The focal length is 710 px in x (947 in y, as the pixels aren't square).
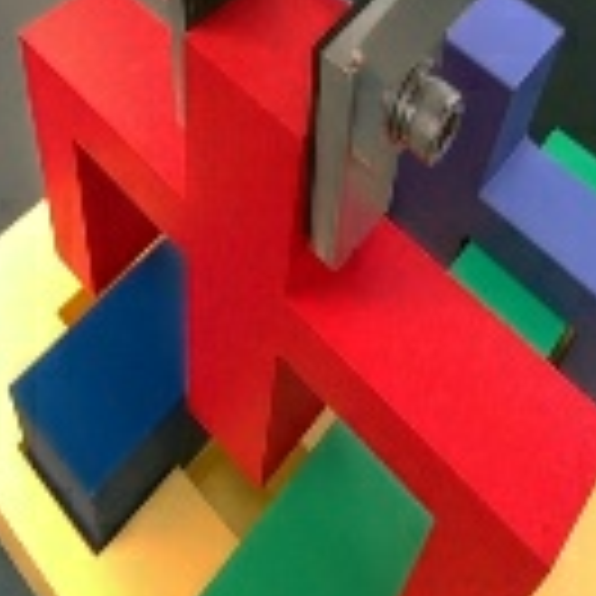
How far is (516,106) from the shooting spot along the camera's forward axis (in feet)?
0.715

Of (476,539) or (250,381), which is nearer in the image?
(476,539)

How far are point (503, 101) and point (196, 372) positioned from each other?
0.108 meters

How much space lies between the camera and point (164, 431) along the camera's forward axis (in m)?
0.205

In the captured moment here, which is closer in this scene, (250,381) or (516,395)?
(516,395)

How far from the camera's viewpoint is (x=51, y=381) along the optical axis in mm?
199

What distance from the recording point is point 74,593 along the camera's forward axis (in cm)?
19.9

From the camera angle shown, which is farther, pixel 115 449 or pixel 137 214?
pixel 137 214

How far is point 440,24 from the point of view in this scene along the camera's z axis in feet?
0.360

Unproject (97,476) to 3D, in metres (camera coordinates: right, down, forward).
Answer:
(-0.055, 0.036, 0.188)

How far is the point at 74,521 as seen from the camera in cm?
21.5

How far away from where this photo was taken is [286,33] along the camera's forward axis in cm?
13.3

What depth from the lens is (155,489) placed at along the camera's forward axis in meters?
0.218

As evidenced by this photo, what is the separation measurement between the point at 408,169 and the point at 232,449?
104 mm

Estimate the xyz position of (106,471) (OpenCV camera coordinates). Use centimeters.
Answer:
(-5.3, 3.6, 18.9)

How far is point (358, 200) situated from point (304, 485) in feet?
0.277

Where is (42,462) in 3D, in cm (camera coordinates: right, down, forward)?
(-7.7, 3.7, 20.7)

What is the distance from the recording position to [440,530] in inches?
5.62

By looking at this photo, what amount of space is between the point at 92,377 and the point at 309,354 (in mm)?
83

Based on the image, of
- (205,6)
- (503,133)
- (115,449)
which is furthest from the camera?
(503,133)

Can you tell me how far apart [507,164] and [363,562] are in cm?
11.5

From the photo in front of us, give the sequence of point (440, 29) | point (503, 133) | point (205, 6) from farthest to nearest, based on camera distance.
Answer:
point (503, 133) > point (205, 6) > point (440, 29)

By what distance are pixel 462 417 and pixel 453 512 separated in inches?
0.54
